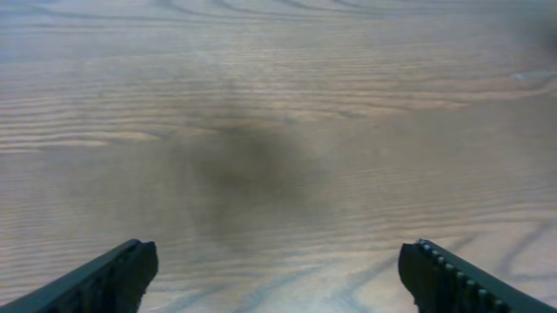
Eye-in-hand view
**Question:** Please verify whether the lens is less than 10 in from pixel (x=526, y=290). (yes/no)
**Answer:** no

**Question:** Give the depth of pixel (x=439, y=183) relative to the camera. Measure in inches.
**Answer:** about 14.3 in

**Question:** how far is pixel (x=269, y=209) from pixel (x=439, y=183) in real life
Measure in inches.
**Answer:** about 8.7 in

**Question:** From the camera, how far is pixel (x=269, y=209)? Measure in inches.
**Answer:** about 13.0 in

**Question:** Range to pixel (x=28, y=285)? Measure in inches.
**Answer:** about 10.9 in

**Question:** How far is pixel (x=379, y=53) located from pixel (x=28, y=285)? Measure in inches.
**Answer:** about 20.8 in

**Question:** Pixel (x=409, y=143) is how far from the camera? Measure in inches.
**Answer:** about 15.1 in

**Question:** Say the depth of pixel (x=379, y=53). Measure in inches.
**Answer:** about 17.7 in

